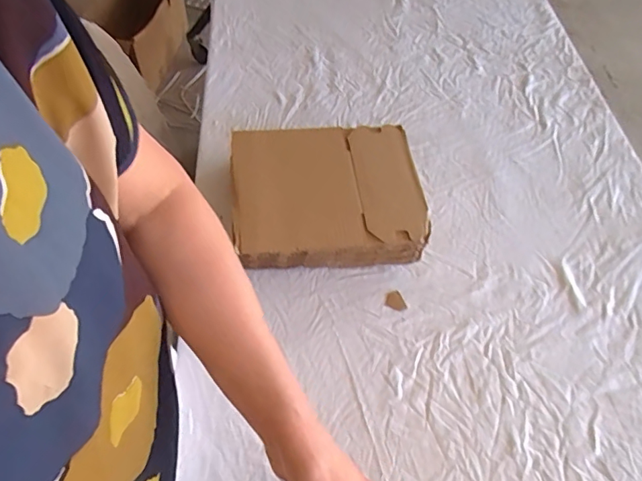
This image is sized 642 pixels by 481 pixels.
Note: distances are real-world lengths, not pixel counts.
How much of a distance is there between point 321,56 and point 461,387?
2.539 feet

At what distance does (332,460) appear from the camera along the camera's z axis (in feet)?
1.242

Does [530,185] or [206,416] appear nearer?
[206,416]

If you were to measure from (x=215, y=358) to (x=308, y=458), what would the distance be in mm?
106

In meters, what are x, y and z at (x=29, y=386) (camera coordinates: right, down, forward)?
(-0.139, 0.070, 0.232)

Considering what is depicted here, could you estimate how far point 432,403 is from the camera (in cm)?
65.3

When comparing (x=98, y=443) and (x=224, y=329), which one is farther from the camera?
(x=224, y=329)

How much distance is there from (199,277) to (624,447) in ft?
1.967

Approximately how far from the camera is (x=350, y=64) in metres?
1.071

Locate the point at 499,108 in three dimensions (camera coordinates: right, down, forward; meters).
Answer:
(0.373, -0.276, 1.020)

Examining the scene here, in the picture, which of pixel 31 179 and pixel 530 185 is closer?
pixel 31 179

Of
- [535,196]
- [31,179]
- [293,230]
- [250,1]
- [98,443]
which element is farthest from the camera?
[250,1]

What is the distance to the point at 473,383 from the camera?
67.0 cm

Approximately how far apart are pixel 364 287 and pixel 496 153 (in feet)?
1.299

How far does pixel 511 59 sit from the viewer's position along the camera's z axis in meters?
1.104

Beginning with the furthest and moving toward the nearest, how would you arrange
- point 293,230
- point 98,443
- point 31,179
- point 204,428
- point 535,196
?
point 535,196 > point 293,230 > point 204,428 > point 98,443 > point 31,179

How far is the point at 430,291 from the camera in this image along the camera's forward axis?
75.0 cm

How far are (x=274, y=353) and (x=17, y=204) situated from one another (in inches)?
8.87

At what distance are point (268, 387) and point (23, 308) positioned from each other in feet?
0.672

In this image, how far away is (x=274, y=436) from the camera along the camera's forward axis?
0.380 meters

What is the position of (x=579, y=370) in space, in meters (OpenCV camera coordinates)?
(0.365, 0.183, 0.686)

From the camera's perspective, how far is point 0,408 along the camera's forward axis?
21.6cm

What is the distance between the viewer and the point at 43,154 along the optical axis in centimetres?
23.7
